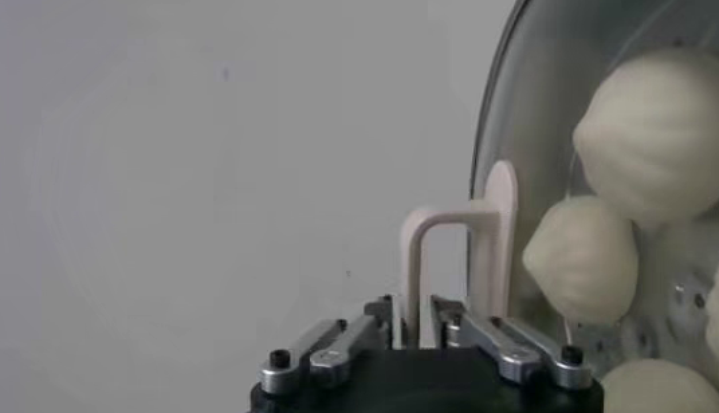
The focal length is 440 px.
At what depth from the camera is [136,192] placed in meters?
0.519

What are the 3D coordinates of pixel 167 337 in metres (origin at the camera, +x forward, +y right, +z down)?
(0.541, -0.229, 0.156)

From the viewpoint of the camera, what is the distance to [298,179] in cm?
50.8

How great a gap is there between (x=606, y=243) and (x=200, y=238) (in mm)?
430

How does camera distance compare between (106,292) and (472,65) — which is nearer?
(472,65)

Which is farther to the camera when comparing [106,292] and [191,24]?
[106,292]

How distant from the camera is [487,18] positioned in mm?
477

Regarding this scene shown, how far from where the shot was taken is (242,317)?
0.532 metres

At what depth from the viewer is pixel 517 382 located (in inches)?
5.75

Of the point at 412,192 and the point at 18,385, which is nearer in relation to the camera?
the point at 412,192

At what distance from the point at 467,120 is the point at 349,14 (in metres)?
0.174

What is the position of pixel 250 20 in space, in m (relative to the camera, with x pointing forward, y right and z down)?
(0.485, -0.118, -0.202)

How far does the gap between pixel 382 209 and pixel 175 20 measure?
1.011ft

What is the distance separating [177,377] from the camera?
21.52 inches

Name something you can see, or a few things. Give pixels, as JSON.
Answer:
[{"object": "baozi", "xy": [661, 114]}, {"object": "clear glass cover", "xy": [547, 75]}]

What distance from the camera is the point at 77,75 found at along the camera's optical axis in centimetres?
50.6

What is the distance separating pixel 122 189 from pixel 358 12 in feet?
1.093

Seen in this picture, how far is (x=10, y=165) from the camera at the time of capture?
523 mm
